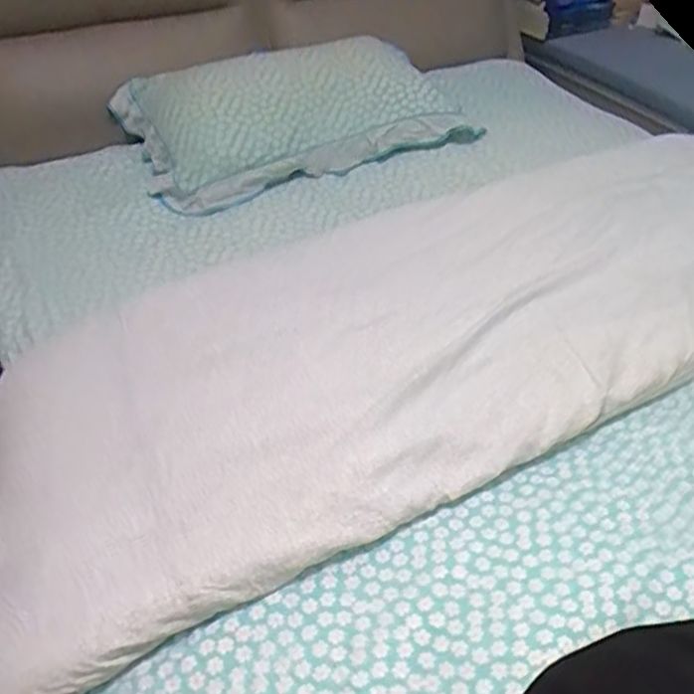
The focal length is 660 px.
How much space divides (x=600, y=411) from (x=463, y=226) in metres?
0.475

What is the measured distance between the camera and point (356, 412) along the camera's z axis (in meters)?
0.866

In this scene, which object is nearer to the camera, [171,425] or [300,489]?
[300,489]

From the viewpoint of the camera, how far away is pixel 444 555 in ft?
2.448

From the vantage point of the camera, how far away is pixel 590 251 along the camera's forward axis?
1.139 metres

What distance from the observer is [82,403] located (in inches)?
38.95

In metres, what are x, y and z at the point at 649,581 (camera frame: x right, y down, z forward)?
(0.332, 0.257, 0.726)

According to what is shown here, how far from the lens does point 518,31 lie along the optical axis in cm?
209.6

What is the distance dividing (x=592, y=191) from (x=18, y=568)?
1182 millimetres

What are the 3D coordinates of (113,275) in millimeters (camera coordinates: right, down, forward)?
(-407, -124, 1153)

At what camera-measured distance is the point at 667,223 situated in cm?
119.6

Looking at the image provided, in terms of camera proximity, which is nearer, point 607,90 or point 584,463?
point 584,463

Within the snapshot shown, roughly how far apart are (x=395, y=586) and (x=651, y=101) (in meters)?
1.842

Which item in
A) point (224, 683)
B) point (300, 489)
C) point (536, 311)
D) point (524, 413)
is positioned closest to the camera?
point (224, 683)

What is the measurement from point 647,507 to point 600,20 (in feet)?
6.620

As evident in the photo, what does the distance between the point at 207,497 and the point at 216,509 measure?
0.019 metres

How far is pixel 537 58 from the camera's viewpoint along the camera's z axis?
2.111 m

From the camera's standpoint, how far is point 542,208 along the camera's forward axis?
1272mm

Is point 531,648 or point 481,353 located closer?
point 531,648

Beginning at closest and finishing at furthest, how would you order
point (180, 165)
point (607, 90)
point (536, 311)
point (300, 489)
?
point (300, 489) < point (536, 311) < point (180, 165) < point (607, 90)

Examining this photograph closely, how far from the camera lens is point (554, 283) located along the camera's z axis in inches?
42.24

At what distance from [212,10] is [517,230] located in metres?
1.021

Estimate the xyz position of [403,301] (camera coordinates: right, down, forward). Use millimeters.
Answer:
(89, -72, 1047)
